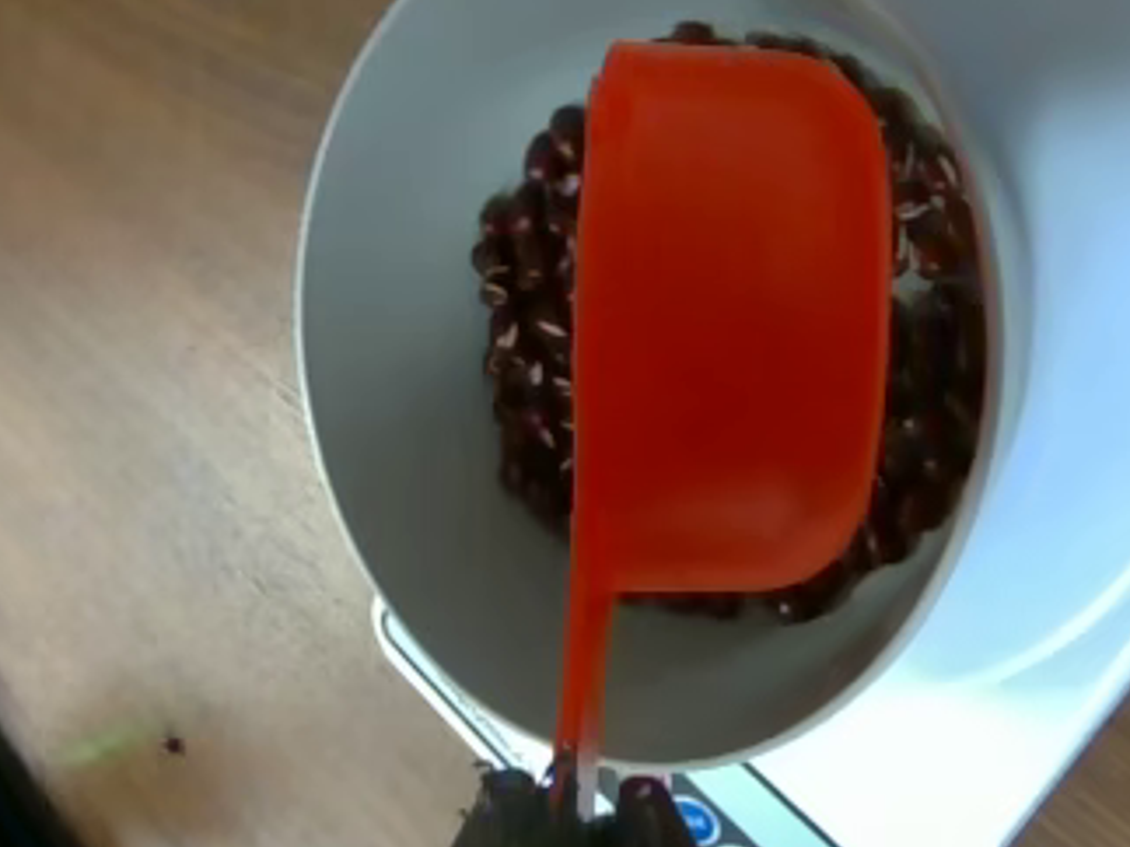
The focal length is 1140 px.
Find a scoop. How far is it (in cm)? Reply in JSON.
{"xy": [732, 243], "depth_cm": 10.1}
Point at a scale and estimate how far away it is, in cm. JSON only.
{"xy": [1082, 19], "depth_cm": 15.3}
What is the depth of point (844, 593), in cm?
18.0
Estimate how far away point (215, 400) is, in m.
0.364
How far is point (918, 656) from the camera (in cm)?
18.0
